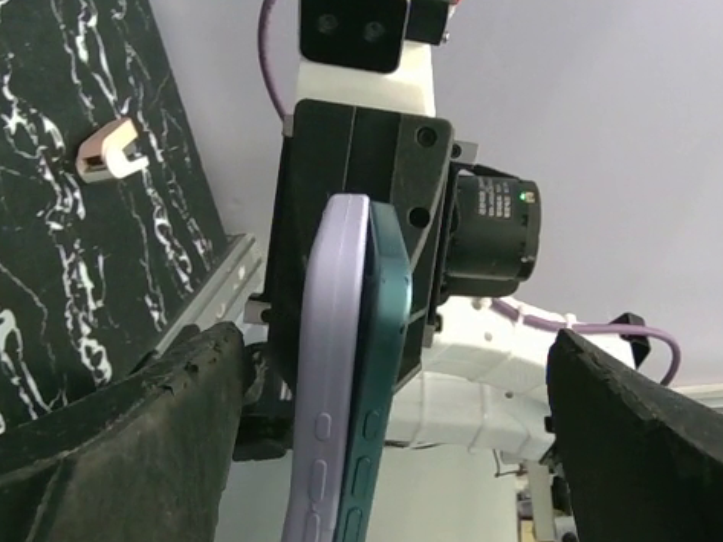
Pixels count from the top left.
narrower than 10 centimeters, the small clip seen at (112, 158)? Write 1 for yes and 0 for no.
1
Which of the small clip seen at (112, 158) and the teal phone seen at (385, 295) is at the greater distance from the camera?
the small clip
